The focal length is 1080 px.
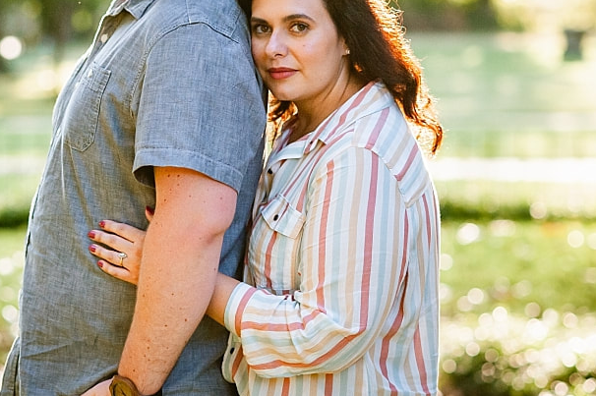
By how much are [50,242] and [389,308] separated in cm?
81

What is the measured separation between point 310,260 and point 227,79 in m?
0.44

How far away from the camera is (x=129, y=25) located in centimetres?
259

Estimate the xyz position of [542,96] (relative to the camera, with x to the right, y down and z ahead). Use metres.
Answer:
(7.53, -3.14, 33.81)

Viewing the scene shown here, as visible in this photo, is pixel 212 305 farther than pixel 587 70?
No

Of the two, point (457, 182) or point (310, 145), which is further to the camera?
point (457, 182)

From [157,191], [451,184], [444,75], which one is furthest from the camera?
[444,75]

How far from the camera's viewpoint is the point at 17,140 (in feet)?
60.8

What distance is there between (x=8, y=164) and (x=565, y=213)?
8531 millimetres

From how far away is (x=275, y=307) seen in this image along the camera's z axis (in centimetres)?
243

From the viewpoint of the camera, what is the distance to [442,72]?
126 ft

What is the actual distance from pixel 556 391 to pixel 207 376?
432cm

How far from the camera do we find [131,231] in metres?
2.46

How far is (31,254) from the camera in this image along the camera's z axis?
260 cm

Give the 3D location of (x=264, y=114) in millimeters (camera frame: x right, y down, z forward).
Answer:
(-80, -197, 2535)

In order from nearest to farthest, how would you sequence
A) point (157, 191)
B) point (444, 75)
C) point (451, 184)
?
point (157, 191)
point (451, 184)
point (444, 75)

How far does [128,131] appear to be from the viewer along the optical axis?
2.46 meters

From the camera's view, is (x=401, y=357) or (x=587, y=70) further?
(x=587, y=70)

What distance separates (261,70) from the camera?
2.58m

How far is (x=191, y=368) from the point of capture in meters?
2.58

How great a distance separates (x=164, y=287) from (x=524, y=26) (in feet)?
148

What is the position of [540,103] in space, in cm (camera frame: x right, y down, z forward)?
(720, -282, 3261)

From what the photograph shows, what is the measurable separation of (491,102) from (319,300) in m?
30.9
